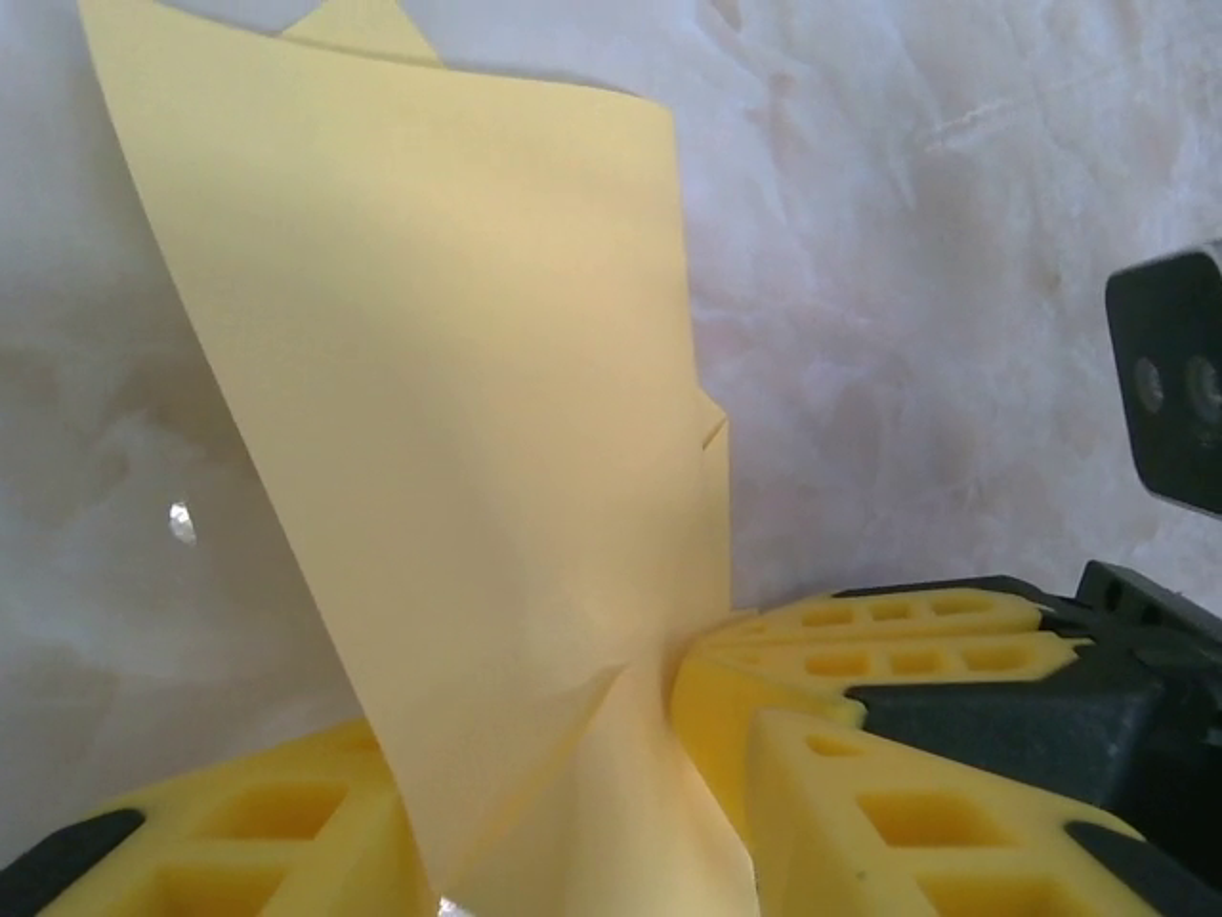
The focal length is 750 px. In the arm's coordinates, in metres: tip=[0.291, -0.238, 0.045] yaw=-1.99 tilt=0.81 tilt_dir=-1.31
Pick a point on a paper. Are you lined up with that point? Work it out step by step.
Paper: at (426, 258)
Going straight down, the gripper lands at: (477, 685)
Error right in the picture ~ -0.013 m
Error up in the picture ~ 0.063 m
Picture right, in the arm's axes = (cos(yaw), sin(yaw)) = (cos(-1.99), sin(-1.99)) = (-0.407, -0.913)
Picture up, in the arm's axes = (-sin(yaw), cos(yaw)) = (0.913, -0.407)
Move = error right * picture right + error up * picture up = -0.013 * (-0.407, -0.913) + 0.063 * (0.913, -0.407) = (0.063, -0.014) m
Goal = tip + move = (0.291, -0.238) + (0.063, -0.014) = (0.354, -0.252) m
Distance to move = sqrt(0.063**2 + (-0.014)**2) = 0.065 m
Lined up (within 0.02 m)? 0.065 >= 0.02, so no
